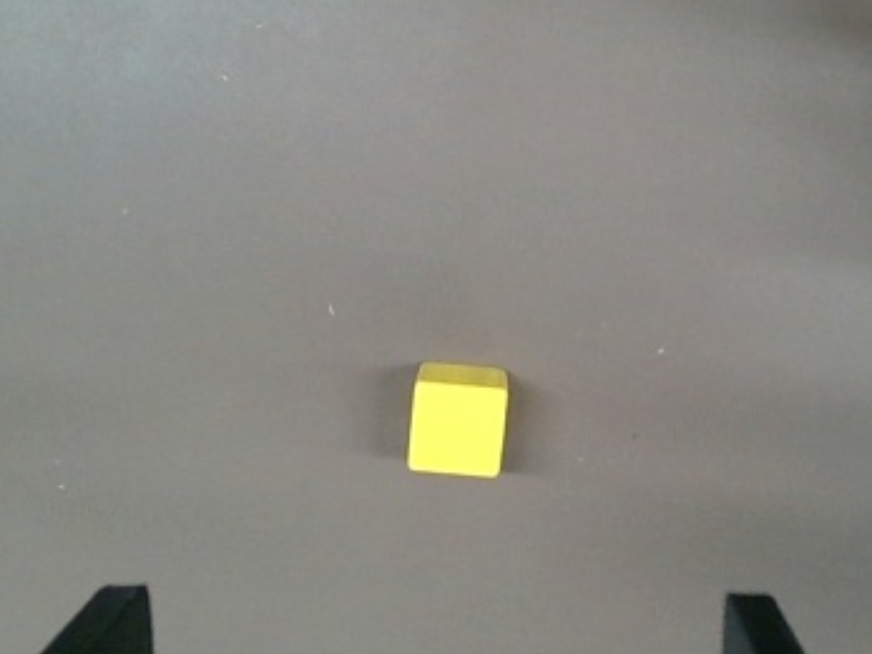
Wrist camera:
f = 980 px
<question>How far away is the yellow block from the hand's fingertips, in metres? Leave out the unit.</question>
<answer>0.356</answer>
